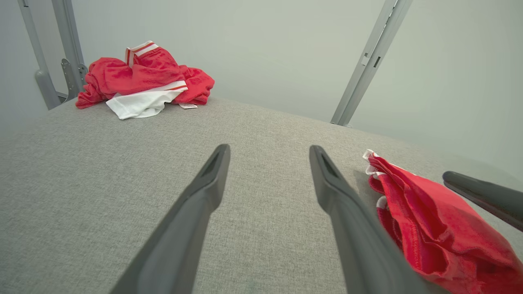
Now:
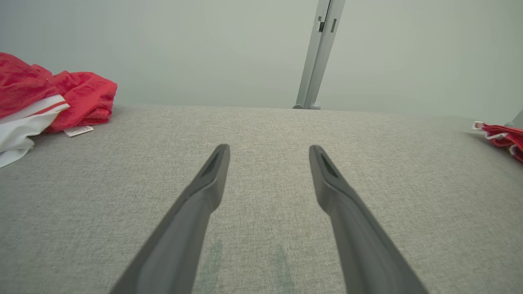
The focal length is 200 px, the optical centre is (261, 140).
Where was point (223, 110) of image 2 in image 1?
[278, 113]
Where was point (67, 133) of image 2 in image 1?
[181, 106]
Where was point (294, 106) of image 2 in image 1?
[330, 122]
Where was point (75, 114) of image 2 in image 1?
[189, 95]
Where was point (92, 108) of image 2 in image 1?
[200, 93]
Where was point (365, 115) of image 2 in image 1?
[389, 139]
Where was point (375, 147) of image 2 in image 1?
[390, 161]
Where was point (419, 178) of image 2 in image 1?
hidden
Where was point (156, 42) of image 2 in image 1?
[230, 52]
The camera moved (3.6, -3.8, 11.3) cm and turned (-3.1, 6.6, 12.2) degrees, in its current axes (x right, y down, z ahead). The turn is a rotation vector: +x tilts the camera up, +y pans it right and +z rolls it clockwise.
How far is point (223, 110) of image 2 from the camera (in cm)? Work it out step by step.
Match in image 1: (278, 113)
Lens distortion: small
Corrected for the turn = (278, 113) rotated by (3.1, -6.6, -12.2) degrees = (248, 101)
Shift in x = 248 - 223 = 25 px
Pixels from centre = 248 - 261 = -13 px
Depth = (focal length * move right - pixels from centre * move ahead) / shift = (200 * 3.6 - (-13) * 11.3) / 25 = (720 - (-146.9)) / 25 = 866.9 / 25 = 34.7 cm
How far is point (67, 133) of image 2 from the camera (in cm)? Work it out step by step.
Match in image 1: (181, 106)
Lens distortion: too large to triangulate
Depth by eye ~ 23.7 cm
